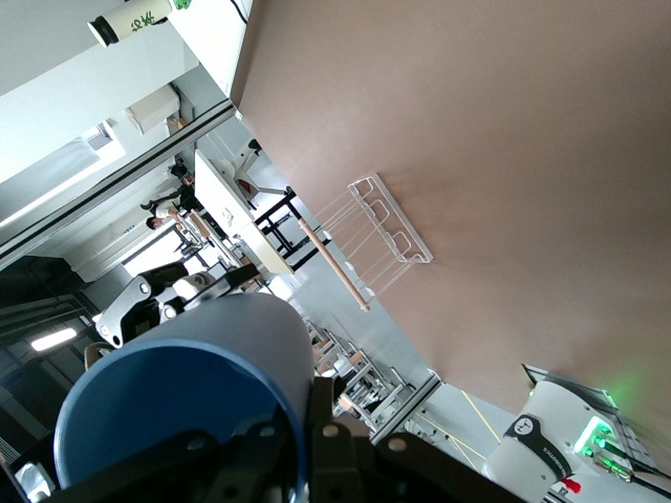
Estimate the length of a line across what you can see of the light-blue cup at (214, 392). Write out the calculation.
Actual size ~ 7.8 cm
Opposite edges: (72, 387), (309, 396)
Size in the image = sqrt((309 - 72)**2 + (396 - 387)**2) = 237 px
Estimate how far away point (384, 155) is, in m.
0.780
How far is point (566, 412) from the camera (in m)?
0.783
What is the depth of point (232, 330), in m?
0.139
